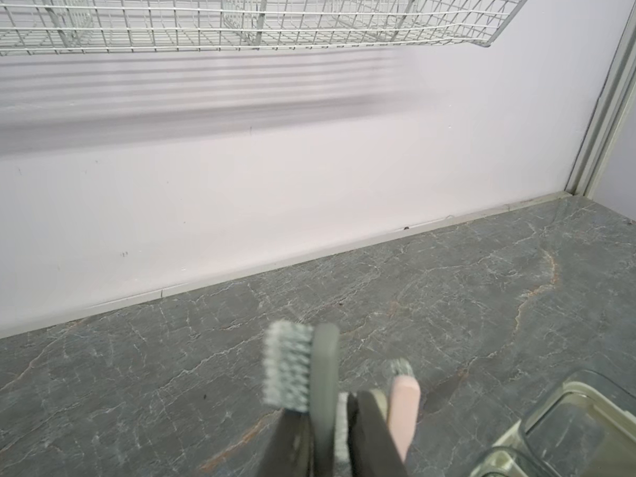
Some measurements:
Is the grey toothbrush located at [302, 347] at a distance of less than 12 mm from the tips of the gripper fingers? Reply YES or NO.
NO.

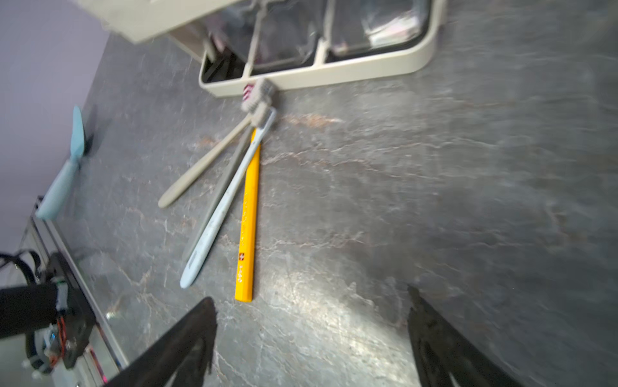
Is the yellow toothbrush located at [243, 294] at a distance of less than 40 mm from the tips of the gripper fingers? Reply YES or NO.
NO.

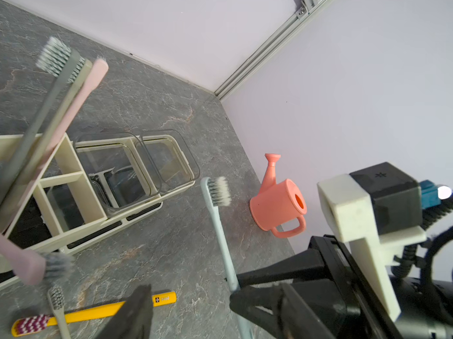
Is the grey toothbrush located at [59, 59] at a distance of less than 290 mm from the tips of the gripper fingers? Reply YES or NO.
YES.

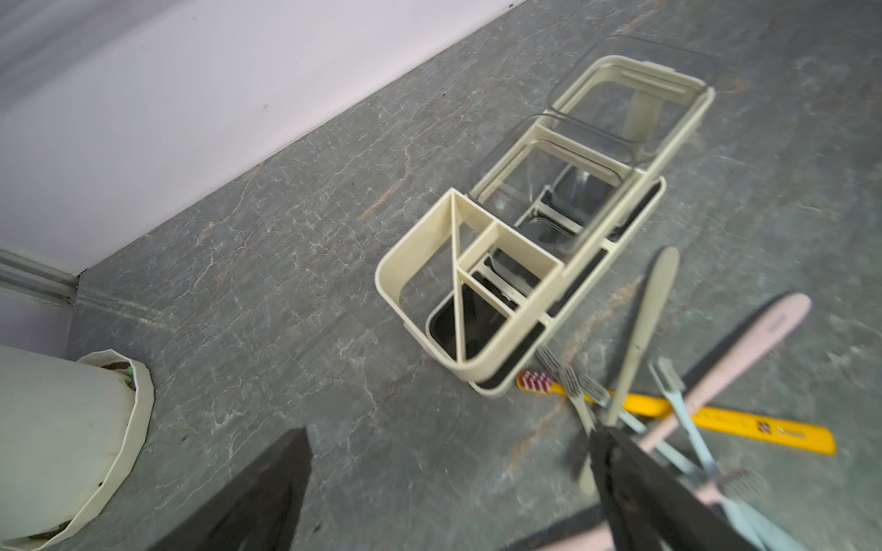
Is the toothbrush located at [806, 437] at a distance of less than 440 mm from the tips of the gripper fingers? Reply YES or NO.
YES.

